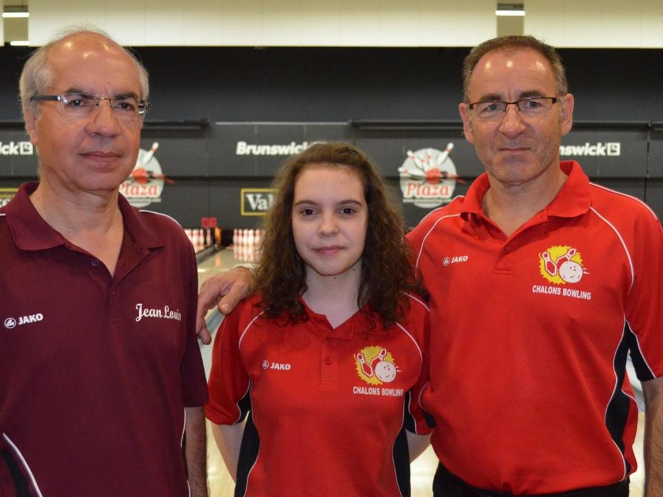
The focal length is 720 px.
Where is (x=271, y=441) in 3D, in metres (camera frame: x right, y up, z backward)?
(-0.12, -0.39, -1.47)

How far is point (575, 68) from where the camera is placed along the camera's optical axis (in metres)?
8.98

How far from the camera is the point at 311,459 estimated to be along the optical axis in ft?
4.70

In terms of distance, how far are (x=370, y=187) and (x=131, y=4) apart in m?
6.56

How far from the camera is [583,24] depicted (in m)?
7.49

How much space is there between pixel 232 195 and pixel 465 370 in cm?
732

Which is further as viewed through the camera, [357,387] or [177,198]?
[177,198]

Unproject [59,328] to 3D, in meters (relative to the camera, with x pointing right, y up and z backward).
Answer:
(-0.46, -0.14, -1.22)

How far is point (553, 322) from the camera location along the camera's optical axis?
4.85 feet

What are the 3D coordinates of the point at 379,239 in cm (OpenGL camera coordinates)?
(11, 2, -162)

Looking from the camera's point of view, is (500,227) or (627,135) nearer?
(500,227)

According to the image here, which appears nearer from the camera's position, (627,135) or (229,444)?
(229,444)

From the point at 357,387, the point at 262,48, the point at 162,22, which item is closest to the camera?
the point at 357,387

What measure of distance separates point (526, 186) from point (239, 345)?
727 millimetres

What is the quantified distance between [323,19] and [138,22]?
1.90 metres

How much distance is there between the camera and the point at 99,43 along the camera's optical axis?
1.31 m

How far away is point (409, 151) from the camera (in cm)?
852

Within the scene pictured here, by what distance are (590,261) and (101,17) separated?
6946mm

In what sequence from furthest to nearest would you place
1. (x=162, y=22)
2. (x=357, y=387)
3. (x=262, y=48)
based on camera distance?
(x=262, y=48)
(x=162, y=22)
(x=357, y=387)

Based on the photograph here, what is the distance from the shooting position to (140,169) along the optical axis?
27.9ft

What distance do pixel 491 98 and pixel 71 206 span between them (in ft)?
2.96

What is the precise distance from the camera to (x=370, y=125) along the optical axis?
28.0 ft

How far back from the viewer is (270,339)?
1533mm
